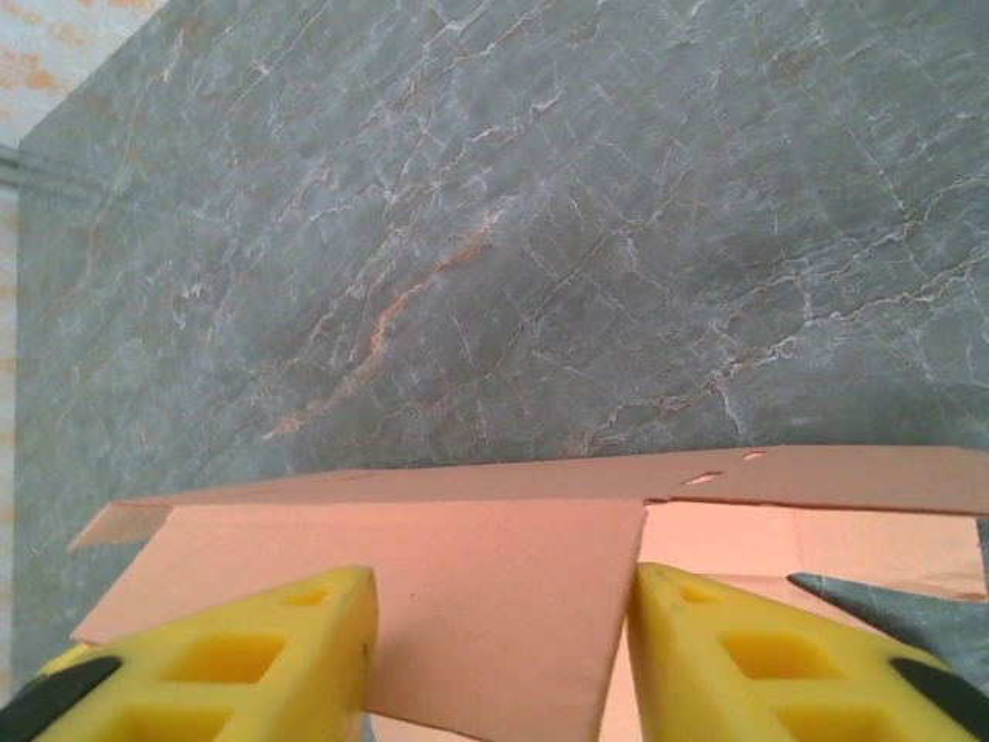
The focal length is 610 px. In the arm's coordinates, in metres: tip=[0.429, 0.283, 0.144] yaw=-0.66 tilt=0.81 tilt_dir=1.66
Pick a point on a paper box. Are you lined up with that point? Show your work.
Paper box: pixel (502, 563)
Going straight down, the gripper lands at: (512, 589)
Error right in the image: about -0.005 m
Error up in the image: about 0.002 m
Image right, in the arm's axes = (cos(yaw), sin(yaw)) = (cos(-0.66), sin(-0.66)) = (0.790, -0.613)
Image up, in the arm's axes = (-sin(yaw), cos(yaw)) = (0.613, 0.790)
Move = error right * image right + error up * image up = -0.005 * (0.790, -0.613) + 0.002 * (0.613, 0.790) = (-0.003, 0.005) m
Goal = tip + move = (0.429, 0.283) + (-0.003, 0.005) = (0.426, 0.288) m
Distance to move = sqrt((-0.003)^2 + 0.005^2) = 0.006 m
Lined up (within 0.02 m)? 0.006 < 0.02, so yes
